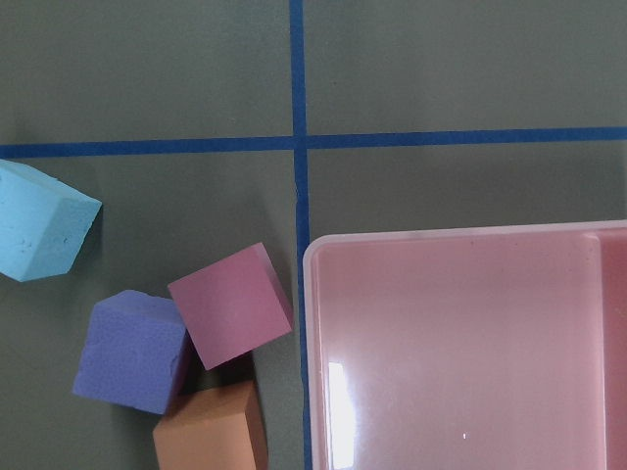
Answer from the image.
> Is the point at (24, 242) nearer the camera than the point at (89, 235), or is it the reverse?
point at (24, 242)
> Say the depth of the pink bin at pixel (459, 343). (in cm) Number only.
34.8
> What is the distance between the point at (370, 344) and the pink bin at pixel (459, 343), measured point to point? (in cm) Number only.
6.9
> How much distance separates the camera from the point at (608, 406)? (in cm) Number only.
34.8
> How far into the scene is the point at (439, 300), counting from the camera? (in cm) Number only.
34.7
> Along the viewing direction, how far away is the point at (370, 344)? (in cm) Number only.
34.6
> How far off is the point at (439, 300) from the point at (89, 235)? (in cm) Number only.
26.9
> Camera-to-point at (32, 19) range? (in cm) Number only.
33.3
